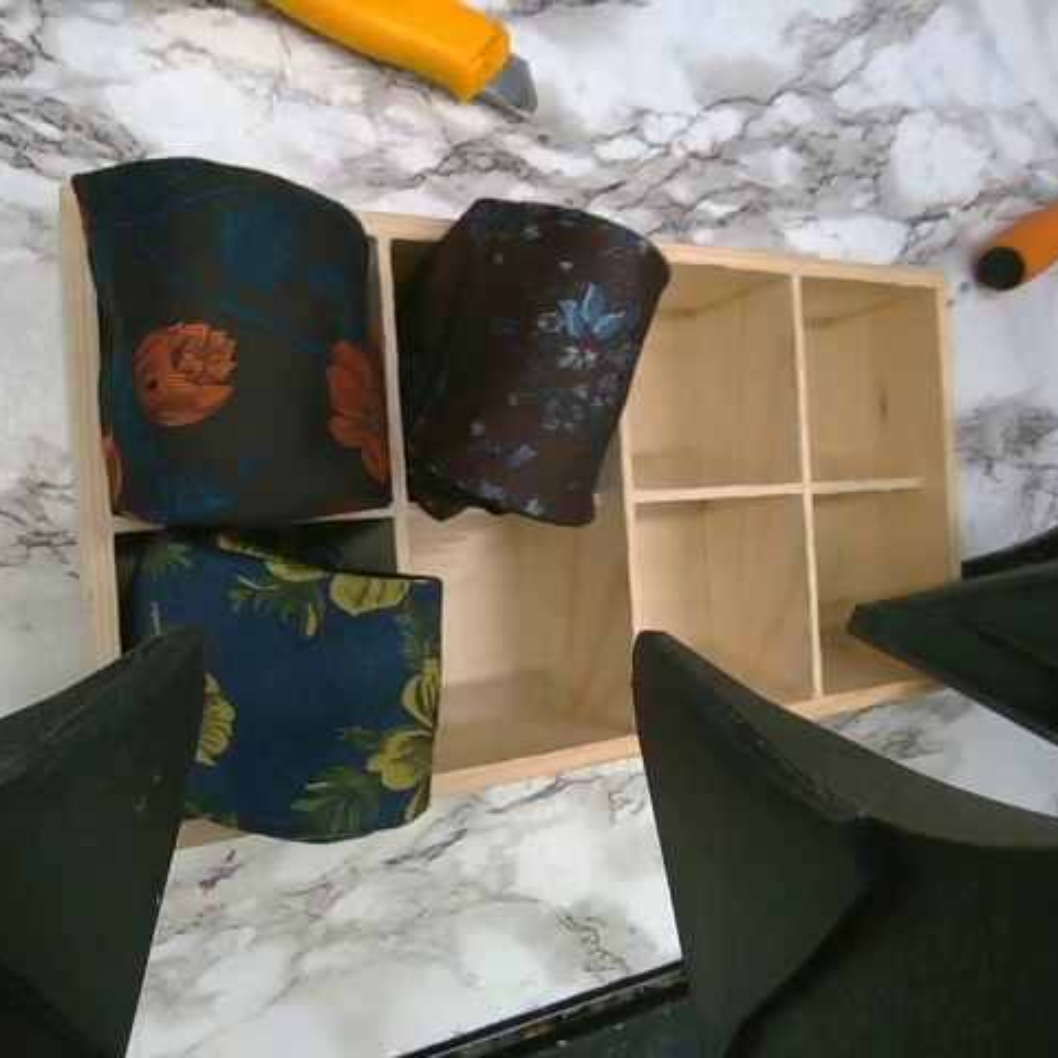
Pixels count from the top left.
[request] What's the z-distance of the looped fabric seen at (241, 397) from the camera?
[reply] About 17.5 cm
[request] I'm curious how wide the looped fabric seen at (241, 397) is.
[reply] About 5.8 cm
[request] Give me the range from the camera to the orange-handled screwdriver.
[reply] About 39.9 cm
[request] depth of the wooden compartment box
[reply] About 30.3 cm
